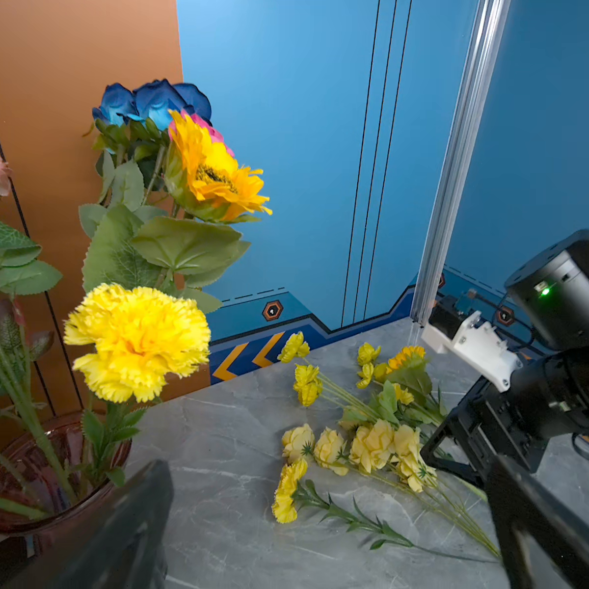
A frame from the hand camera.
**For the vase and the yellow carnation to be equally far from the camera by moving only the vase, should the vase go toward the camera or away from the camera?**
toward the camera

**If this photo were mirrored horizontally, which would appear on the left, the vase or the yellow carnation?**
the yellow carnation

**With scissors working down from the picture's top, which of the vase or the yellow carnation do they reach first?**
the yellow carnation

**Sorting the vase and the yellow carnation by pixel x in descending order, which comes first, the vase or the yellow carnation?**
the yellow carnation

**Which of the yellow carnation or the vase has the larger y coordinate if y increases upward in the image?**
the yellow carnation

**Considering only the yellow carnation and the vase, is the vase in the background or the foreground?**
the background

